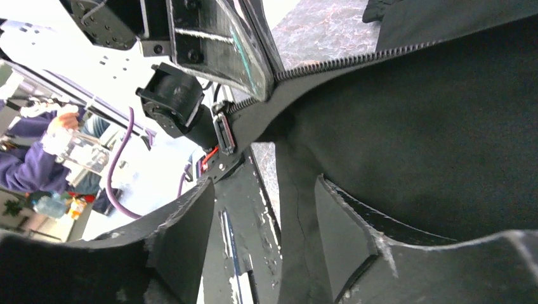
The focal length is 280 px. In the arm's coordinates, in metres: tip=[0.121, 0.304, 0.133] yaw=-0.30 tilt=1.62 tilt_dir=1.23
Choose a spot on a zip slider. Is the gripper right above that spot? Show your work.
Zip slider: pixel (224, 136)
Spot straight below the gripper: (365, 256)
Gap right in the picture ≈ -0.013 m
Gap up in the picture ≈ 0.029 m
Picture right, in the arm's axes = (cos(yaw), sin(yaw)) = (cos(-0.30), sin(-0.30)) = (0.955, -0.296)
Picture up, in the arm's axes = (-sin(yaw), cos(yaw)) = (0.296, 0.955)
Move = gap right × picture right + gap up × picture up = -0.013 × (0.955, -0.296) + 0.029 × (0.296, 0.955) = (-0.004, 0.032) m
Target = tip + move = (0.121, 0.304) + (-0.004, 0.032) = (0.117, 0.336) m
Length of the move = √((-0.004)² + 0.032²) = 0.032 m
Lined up (within 0.02 m)? 0.032 ≥ 0.02, so no
